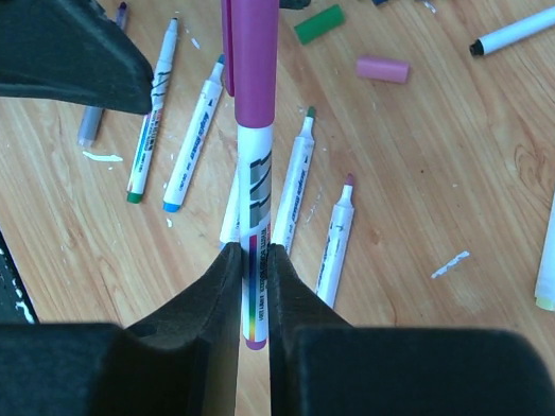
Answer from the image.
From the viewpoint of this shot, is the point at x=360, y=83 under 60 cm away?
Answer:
yep
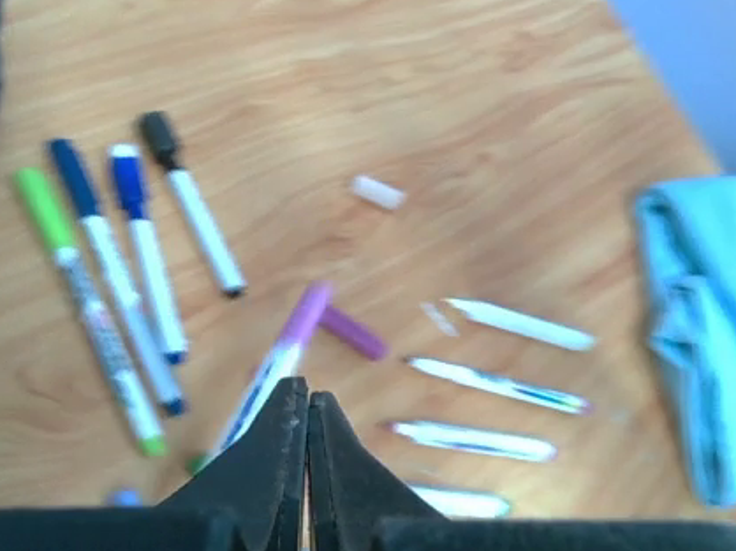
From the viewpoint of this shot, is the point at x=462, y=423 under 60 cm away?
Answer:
yep
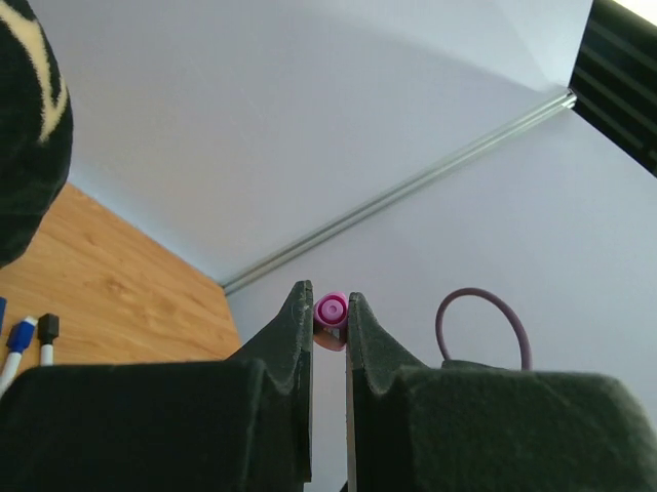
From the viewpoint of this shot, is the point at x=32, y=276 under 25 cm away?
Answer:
nope
